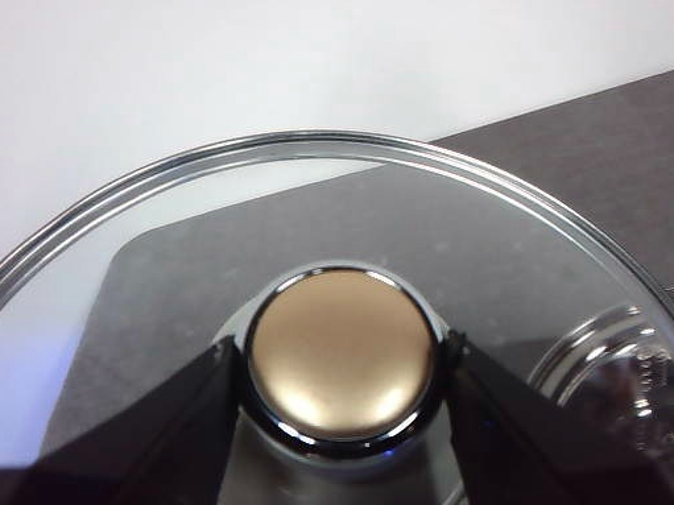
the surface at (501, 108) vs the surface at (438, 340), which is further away The surface at (501, 108).
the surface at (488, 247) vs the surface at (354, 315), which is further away The surface at (488, 247).
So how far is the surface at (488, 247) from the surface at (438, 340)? Roughly 0.528 m.
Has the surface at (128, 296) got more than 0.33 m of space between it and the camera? Yep.
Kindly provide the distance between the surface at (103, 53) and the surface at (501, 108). Roughly 0.485 m.
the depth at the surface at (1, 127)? Roughly 0.725 m.
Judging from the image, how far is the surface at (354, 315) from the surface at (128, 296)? Roughly 0.706 m.
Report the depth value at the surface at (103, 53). Roughly 0.675 m.
